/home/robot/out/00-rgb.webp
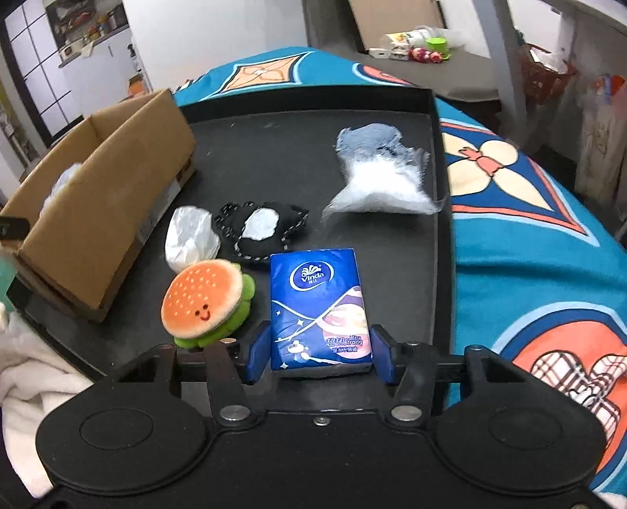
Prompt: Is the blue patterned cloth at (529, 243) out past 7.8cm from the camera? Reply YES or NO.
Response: YES

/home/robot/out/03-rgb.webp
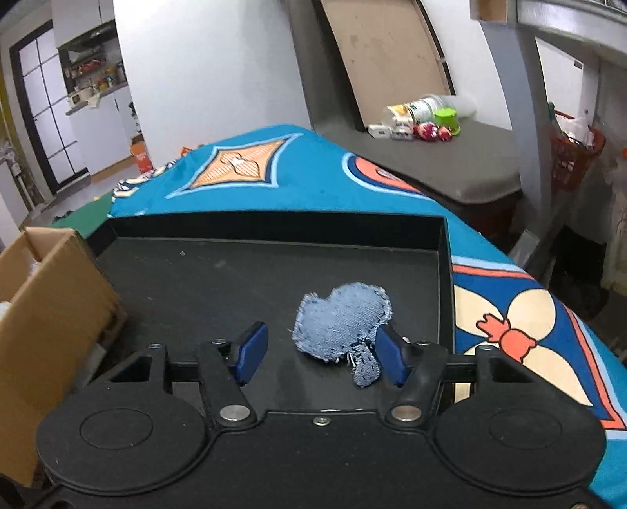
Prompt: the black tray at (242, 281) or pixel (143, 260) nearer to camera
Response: The black tray at (242, 281)

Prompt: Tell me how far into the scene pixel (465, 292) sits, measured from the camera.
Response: 18.9cm

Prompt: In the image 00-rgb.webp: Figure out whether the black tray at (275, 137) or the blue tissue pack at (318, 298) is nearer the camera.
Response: The blue tissue pack

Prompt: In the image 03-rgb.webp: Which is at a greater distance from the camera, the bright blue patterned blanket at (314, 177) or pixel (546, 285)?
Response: Pixel (546, 285)

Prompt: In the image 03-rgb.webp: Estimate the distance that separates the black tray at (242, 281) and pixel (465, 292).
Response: 17.1cm

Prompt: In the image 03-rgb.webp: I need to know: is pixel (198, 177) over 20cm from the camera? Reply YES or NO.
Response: YES

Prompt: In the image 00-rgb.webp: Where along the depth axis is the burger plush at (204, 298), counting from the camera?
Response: 15.3cm

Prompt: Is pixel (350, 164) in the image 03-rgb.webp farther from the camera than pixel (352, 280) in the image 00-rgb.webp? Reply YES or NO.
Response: YES

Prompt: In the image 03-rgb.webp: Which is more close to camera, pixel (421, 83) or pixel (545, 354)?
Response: Pixel (545, 354)

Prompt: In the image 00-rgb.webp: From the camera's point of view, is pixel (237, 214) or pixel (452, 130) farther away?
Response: Pixel (452, 130)

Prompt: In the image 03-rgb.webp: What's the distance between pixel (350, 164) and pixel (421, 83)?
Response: 48.3cm

